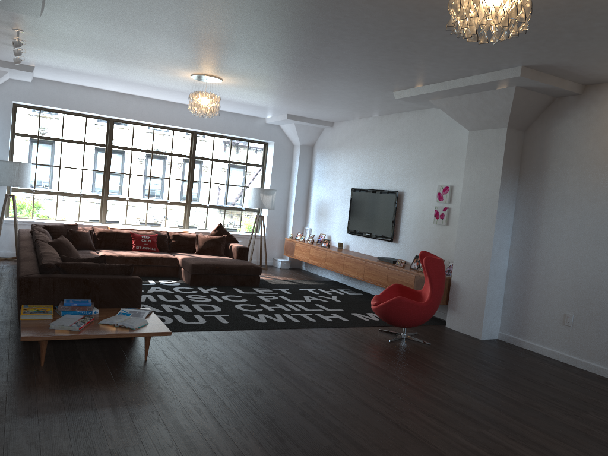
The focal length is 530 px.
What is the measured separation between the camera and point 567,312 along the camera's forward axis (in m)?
5.70

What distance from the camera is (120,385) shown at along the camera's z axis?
3798 mm

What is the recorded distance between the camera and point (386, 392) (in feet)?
13.8

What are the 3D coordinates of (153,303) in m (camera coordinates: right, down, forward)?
(-1.85, 0.92, 6.47)

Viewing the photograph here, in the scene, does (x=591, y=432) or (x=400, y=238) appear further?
(x=400, y=238)

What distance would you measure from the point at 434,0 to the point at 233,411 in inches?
127

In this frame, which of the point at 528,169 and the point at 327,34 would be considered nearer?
the point at 327,34

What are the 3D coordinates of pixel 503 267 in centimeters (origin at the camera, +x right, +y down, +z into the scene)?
(243, 48, 640)

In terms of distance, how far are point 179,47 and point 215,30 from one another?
3.01 ft

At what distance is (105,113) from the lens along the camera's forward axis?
9.21m

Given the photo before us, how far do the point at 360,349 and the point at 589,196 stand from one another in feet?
9.54

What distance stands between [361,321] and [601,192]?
3056 mm

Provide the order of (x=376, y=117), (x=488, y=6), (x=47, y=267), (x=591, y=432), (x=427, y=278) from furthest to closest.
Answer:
1. (x=376, y=117)
2. (x=427, y=278)
3. (x=47, y=267)
4. (x=591, y=432)
5. (x=488, y=6)

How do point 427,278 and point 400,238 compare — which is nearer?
point 427,278

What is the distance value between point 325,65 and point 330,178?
4.37 metres

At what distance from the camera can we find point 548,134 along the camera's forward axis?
19.8 feet

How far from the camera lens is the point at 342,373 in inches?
180

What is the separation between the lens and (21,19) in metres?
5.36

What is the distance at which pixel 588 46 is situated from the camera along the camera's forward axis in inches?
174

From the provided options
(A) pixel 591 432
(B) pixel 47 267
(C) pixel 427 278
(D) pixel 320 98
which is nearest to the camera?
(A) pixel 591 432

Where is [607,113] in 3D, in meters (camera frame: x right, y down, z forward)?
(3.14, -1.19, 5.45)

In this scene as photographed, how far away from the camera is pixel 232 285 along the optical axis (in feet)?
26.7

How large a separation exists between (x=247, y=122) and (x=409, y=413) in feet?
25.3
